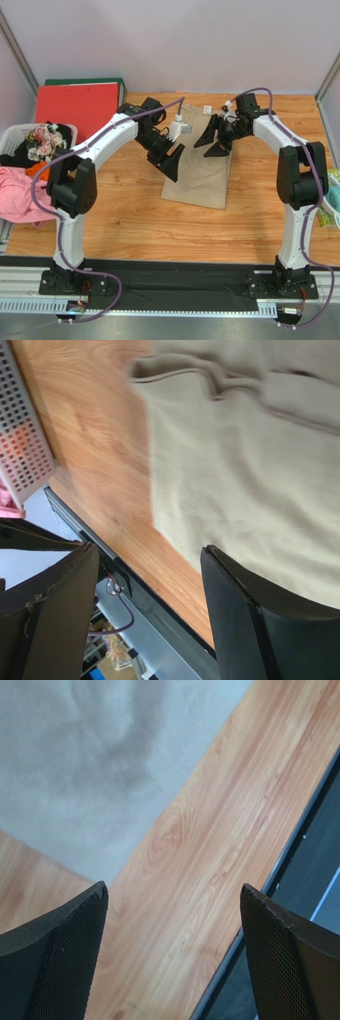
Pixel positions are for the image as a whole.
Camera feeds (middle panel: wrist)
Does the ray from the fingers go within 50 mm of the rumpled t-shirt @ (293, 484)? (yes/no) no
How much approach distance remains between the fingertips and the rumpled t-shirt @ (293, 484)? 2.0 in along the approach axis.
